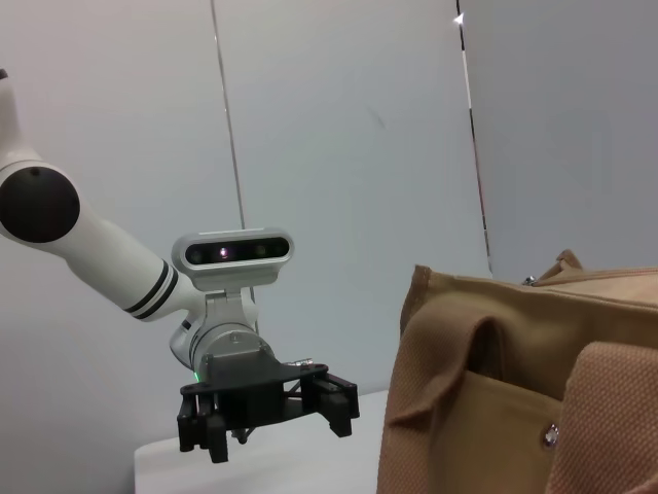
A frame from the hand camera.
1. Figure out whether pixel (256, 449) or pixel (344, 307) is nearer the camera.
Pretty sure it's pixel (256, 449).
2. How much distance separates the camera from pixel (234, 147)? I need it in cm.
Estimated at 92.5 cm.
3. Checking: how far is pixel (73, 455) from my camera right now? I need it in cm.
I'd say 85.3 cm.
4. what is distance of pixel (280, 35) to the camera
I need it in cm.
I'd estimate 94.6 cm.
5. Depth reading at pixel (128, 443)? I need it in cm.
Approximately 87.6 cm.
